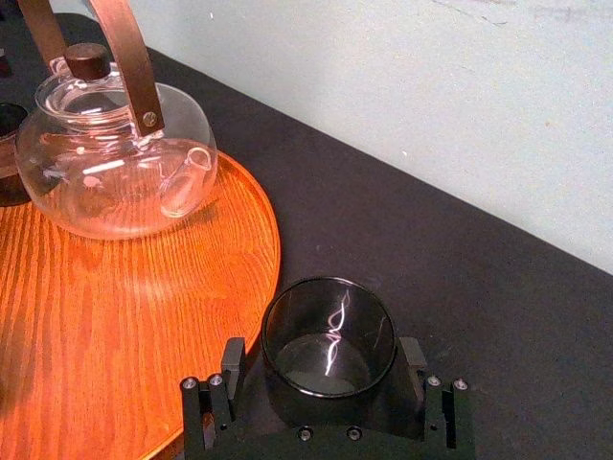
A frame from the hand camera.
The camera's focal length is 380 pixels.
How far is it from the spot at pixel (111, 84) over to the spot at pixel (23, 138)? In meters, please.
roughly 0.074 meters

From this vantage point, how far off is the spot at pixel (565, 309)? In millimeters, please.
roughly 261 millimeters

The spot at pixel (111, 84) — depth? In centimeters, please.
roughly 25.4 centimeters

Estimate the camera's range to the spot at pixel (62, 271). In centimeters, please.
roughly 26.5 centimeters

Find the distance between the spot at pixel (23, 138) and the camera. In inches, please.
roughly 10.3 inches

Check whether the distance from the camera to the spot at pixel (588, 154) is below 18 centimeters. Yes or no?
no

